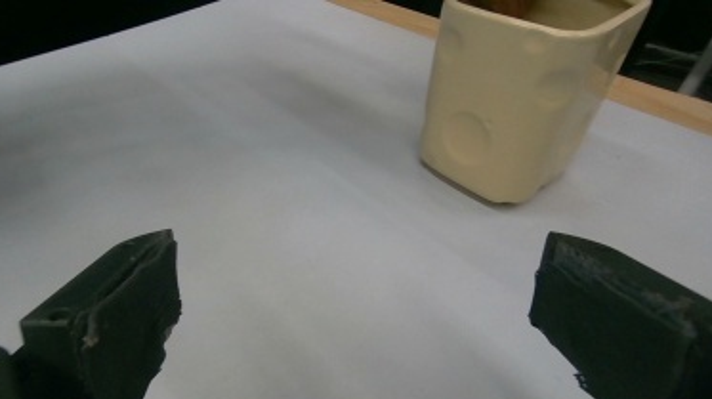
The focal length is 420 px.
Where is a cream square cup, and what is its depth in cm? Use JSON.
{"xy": [522, 71], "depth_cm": 19.8}
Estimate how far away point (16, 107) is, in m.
0.375
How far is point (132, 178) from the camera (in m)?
0.298
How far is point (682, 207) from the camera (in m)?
0.256
